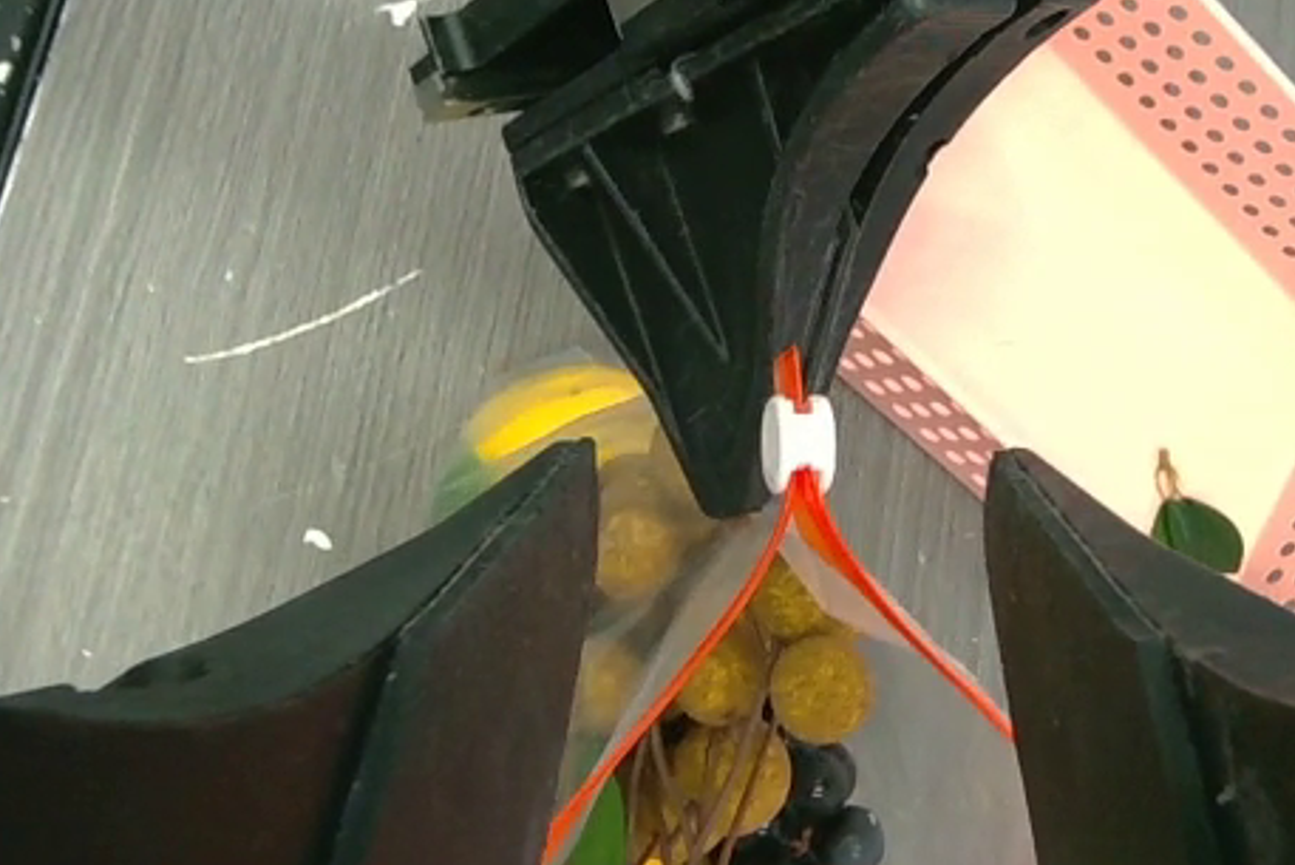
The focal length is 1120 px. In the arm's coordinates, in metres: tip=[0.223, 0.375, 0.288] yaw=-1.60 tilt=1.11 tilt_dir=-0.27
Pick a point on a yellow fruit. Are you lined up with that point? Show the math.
Yellow fruit: pixel (823, 690)
Where the gripper would land, going straight down: (460, 513)
Error right in the image ≈ 0.042 m
Error up in the image ≈ -0.039 m
Image right, in the arm's axes = (cos(yaw), sin(yaw)) = (cos(-1.60), sin(-1.60)) = (-0.029, -1.000)
Image up, in the arm's axes = (-sin(yaw), cos(yaw)) = (1.000, -0.029)
Move = error right × image right + error up × image up = 0.042 × (-0.029, -1.000) + (-0.039) × (1.000, -0.029) = (-0.040, -0.041) m
New position = tip + move = (0.223, 0.375) + (-0.040, -0.041) = (0.183, 0.334) m
Length of the move = √((-0.040)² + (-0.041)²) = 0.057 m
Lined up (within 0.02 m)? 0.057 ≥ 0.02, so no
